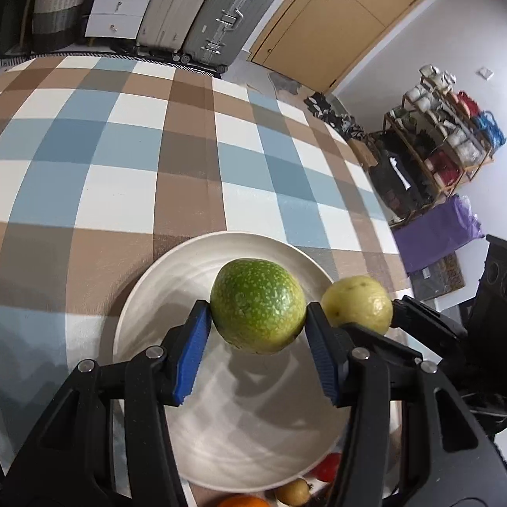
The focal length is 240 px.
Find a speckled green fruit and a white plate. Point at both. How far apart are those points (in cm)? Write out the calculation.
Speckled green fruit: at (257, 306), depth ≈ 10.4 cm
White plate: at (155, 289), depth ≈ 14.2 cm
Difference in the image plane ≈ 6.5 cm
Depth difference = 14.2 - 10.4 = 3.8 cm
Total distance = sqrt(difference in the image plane^2 + depth difference^2) = sqrt(6.5^2 + 3.8^2) = 7.5 cm
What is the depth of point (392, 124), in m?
1.294
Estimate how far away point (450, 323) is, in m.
0.158
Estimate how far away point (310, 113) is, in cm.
161.1
